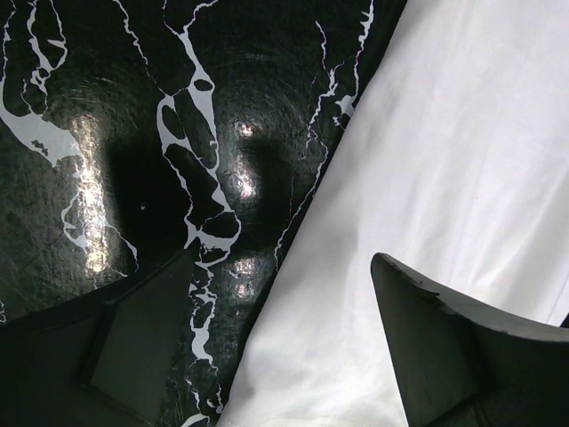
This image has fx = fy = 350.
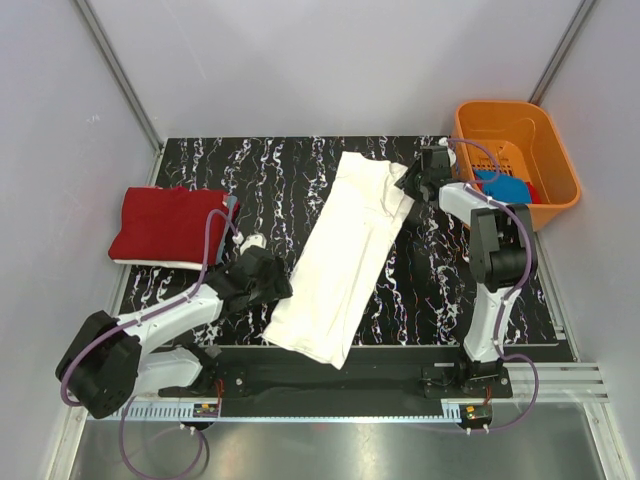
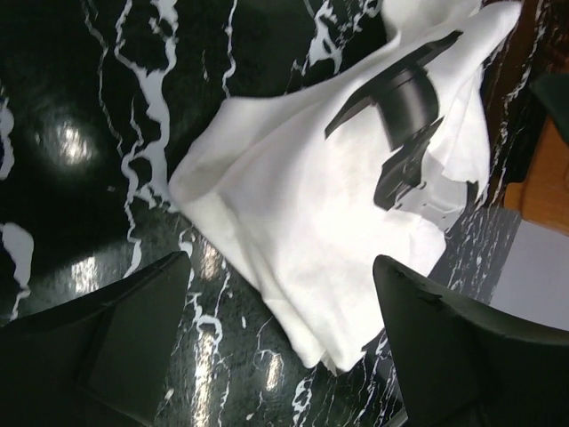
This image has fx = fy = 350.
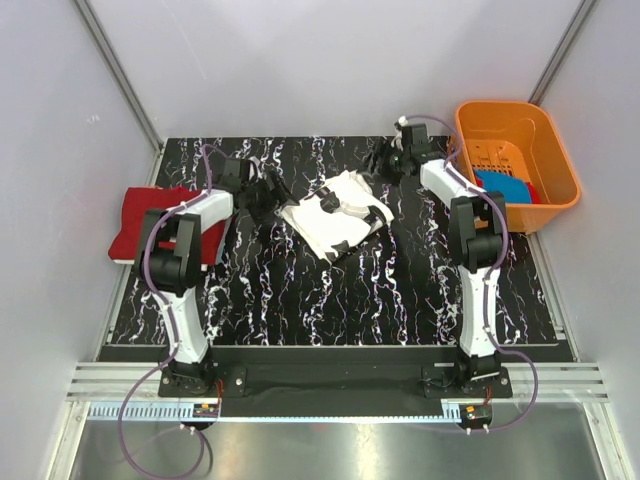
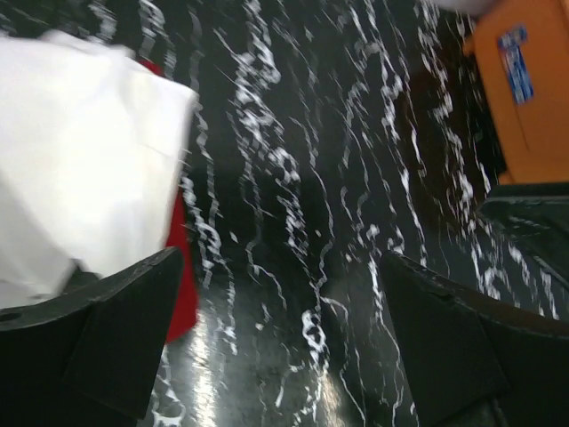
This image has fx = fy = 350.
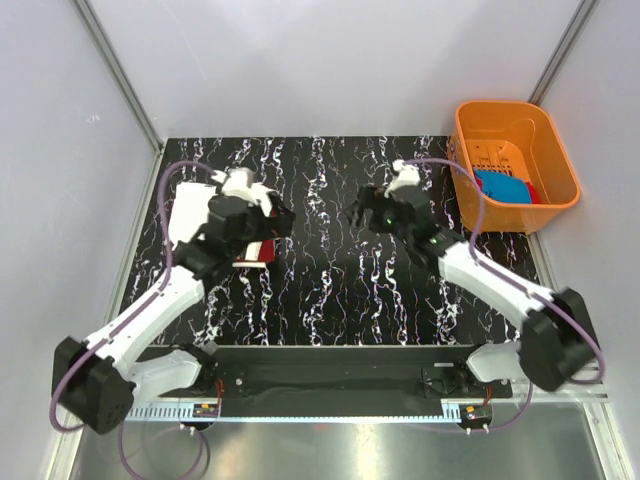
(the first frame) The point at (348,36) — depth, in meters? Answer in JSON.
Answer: {"result_m": 0.153}
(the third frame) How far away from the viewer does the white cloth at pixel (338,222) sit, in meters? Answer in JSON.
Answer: {"result_m": 0.203}
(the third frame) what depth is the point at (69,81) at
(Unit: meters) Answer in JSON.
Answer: {"result_m": 0.122}
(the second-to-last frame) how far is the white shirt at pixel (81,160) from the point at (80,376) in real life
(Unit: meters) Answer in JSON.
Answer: {"result_m": 0.167}
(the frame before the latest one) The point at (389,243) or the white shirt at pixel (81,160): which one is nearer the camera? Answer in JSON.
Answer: {"result": "white shirt at pixel (81,160)"}
